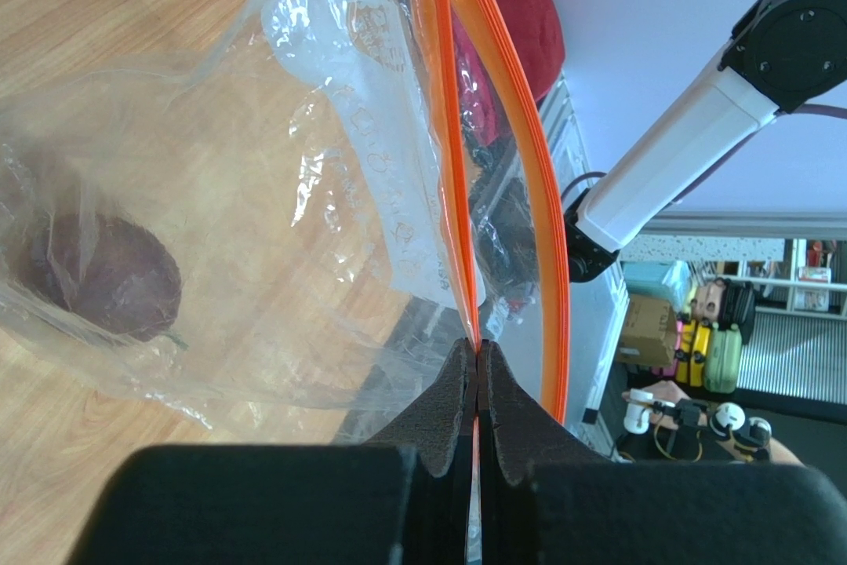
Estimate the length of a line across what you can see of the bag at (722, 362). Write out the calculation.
Physical span ≈ 46.1 cm
Opposite edges: (718, 392), (728, 330)
Span in pixels = √((728 − 718)² + (392 − 330)²) = 63 px
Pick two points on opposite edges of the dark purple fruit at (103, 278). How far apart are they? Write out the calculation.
Physical span ≈ 5.4 cm
Opposite edges: (83, 318), (133, 223)
Span in pixels = √((133 − 83)² + (318 − 223)²) = 107 px
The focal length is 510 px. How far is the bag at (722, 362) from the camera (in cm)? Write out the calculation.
Distance = focal length × physical span / span in pixels = 510 × 46.1 / 63 = 373.2 cm
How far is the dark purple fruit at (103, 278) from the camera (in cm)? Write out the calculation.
Distance = focal length × physical span / span in pixels = 510 × 5.4 / 107 = 25.7 cm
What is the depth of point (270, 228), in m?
0.343
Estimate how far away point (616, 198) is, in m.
0.459
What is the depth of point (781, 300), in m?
3.814
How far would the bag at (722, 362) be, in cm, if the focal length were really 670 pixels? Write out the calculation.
Distance = focal length × physical span / span in pixels = 670 × 46.1 / 63 = 490.3 cm
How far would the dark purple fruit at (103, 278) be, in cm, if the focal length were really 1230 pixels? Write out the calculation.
Distance = focal length × physical span / span in pixels = 1230 × 5.4 / 107 = 62.1 cm
